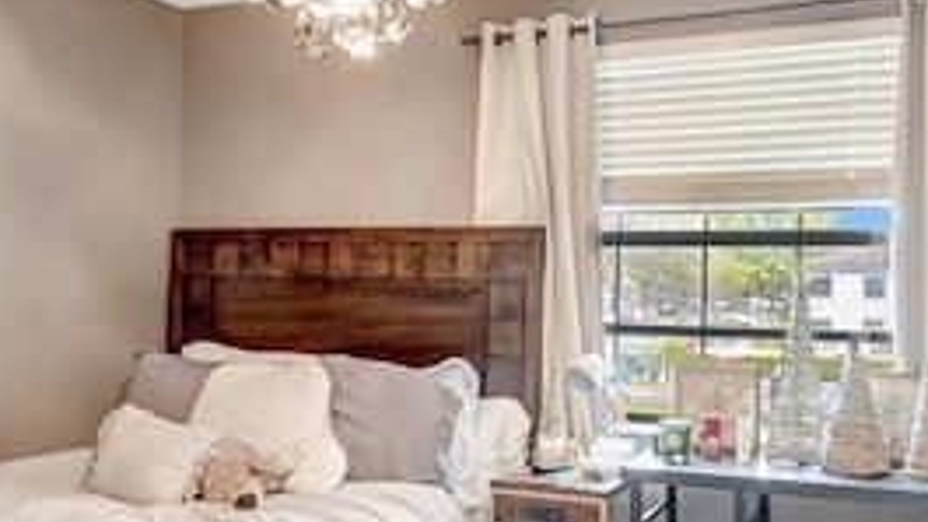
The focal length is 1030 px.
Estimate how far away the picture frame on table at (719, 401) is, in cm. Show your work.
Opposite edges: (737, 360), (737, 459)
Real size ≈ 31.8 cm
Apparent size = 459 - 360 = 99 px
Distance from the camera = focal length * real size / apparent size = 1030 * 31.8 / 99 = 330.8 cm
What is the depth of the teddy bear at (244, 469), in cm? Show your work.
Opposite edges: (201, 462), (284, 485)
Real size ≈ 25.1 cm
Apparent size = sqrt((284 - 201)^2 + (485 - 462)^2) = 86 px
Distance from the camera = focal length * real size / apparent size = 1030 * 25.1 / 86 = 300.6 cm
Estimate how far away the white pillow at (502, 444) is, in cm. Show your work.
Opposite edges: (502, 396), (502, 478)
Real size ≈ 28.6 cm
Apparent size = 478 - 396 = 82 px
Distance from the camera = focal length * real size / apparent size = 1030 * 28.6 / 82 = 359.2 cm
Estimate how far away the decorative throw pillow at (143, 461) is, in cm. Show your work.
Opposite edges: (95, 439), (200, 475)
Real size ≈ 32.2 cm
Apparent size = sqrt((200 - 95)^2 + (475 - 439)^2) = 111 px
Distance from the camera = focal length * real size / apparent size = 1030 * 32.2 / 111 = 298.8 cm
